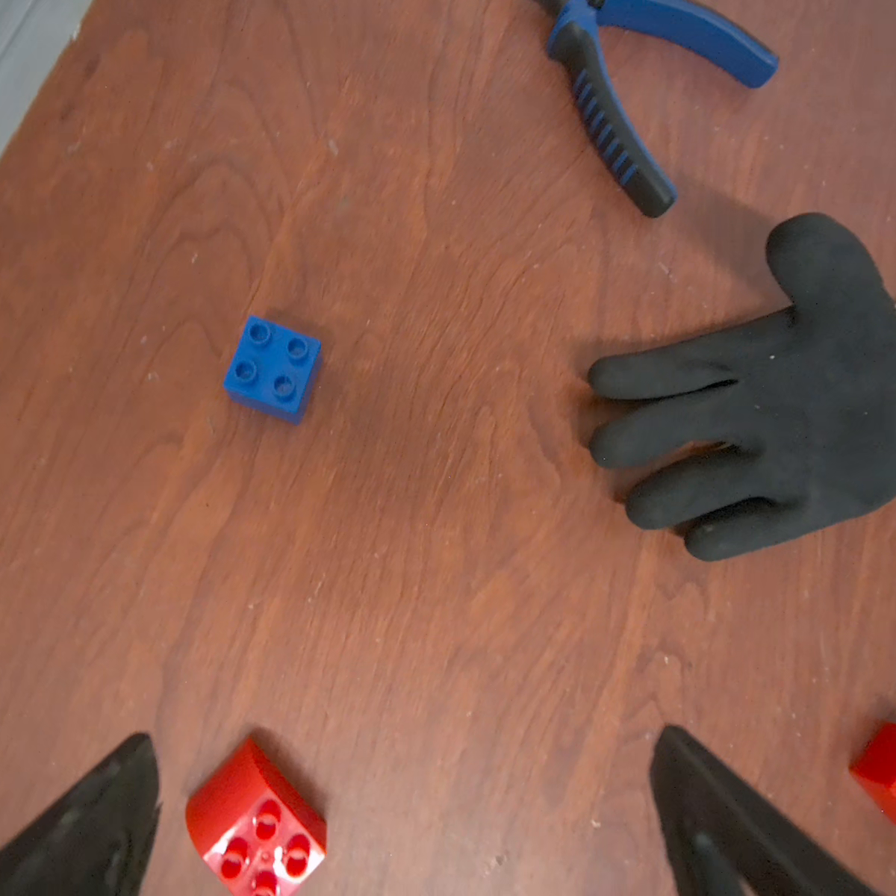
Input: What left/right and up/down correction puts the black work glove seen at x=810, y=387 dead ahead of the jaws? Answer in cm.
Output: Right 20.1 cm and up 0.6 cm.
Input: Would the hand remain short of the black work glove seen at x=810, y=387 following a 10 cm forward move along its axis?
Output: Yes.
